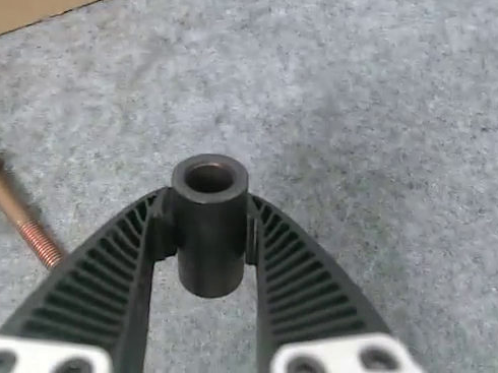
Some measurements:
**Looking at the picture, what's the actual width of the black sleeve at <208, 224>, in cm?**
2.1 cm

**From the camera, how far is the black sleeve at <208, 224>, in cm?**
11.3 cm

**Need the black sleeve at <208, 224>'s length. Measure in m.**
0.041 m

